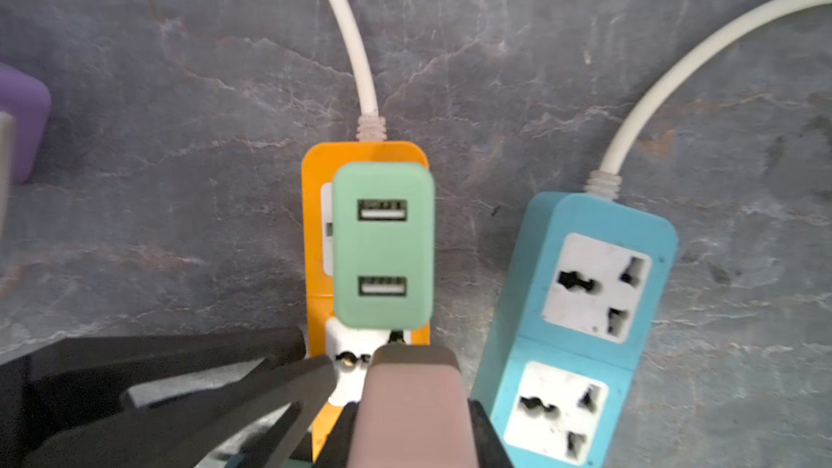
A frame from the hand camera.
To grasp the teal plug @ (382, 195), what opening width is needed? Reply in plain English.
About 2.5cm.
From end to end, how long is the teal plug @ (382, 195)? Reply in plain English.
It's 3.9cm long.
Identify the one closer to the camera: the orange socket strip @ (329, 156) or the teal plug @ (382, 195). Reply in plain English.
The teal plug is nearer.
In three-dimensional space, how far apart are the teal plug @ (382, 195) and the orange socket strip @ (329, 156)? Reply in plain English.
I'd say 5.4cm.
